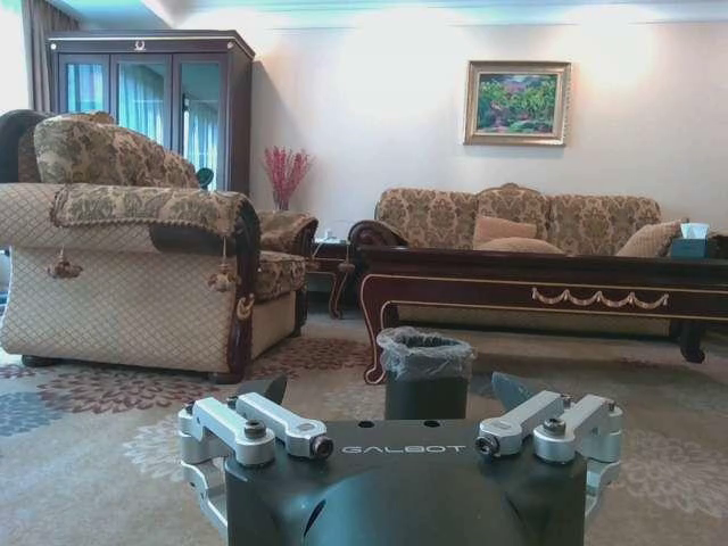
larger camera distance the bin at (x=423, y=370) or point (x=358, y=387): point (x=358, y=387)
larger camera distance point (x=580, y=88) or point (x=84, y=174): point (x=580, y=88)
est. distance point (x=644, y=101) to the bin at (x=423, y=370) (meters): 3.5
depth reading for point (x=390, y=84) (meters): 3.7
